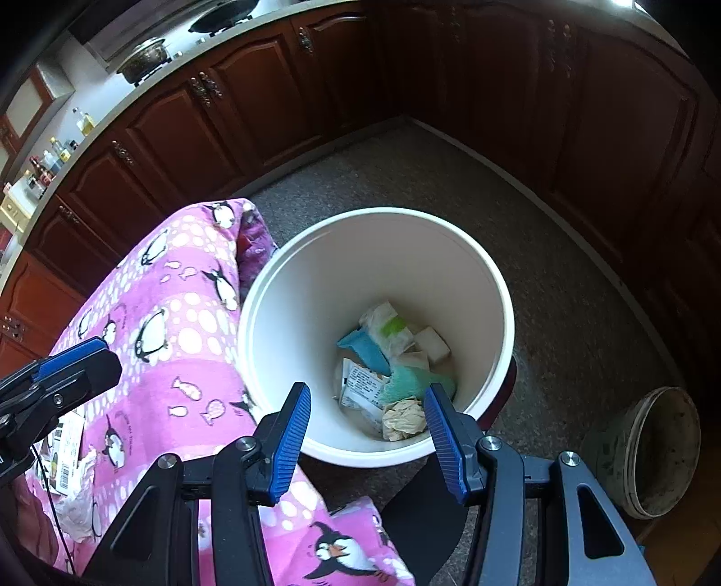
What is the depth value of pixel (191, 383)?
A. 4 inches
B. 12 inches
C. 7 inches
C
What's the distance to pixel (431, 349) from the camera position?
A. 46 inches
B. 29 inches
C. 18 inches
C
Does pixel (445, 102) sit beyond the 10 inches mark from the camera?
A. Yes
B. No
A
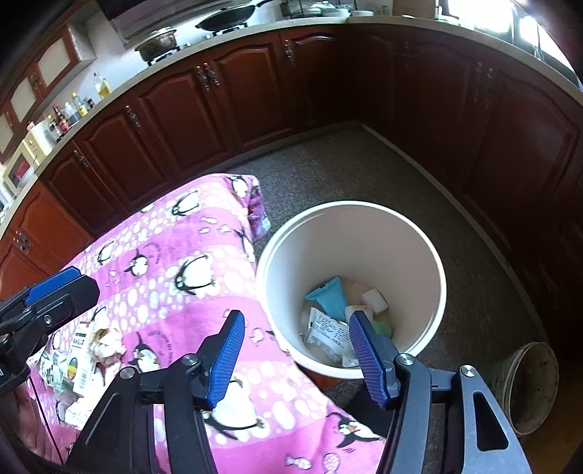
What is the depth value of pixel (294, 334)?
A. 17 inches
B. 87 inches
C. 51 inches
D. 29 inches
A
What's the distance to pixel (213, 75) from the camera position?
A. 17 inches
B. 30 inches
B
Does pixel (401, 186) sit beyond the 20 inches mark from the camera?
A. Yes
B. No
A
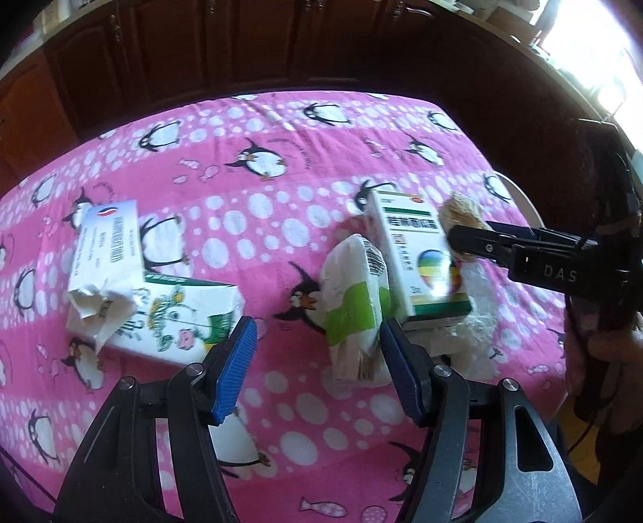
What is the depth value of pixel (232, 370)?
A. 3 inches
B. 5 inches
A
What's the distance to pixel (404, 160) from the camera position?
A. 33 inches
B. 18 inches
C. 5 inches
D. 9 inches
D
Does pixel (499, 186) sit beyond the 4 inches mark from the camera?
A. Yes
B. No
A
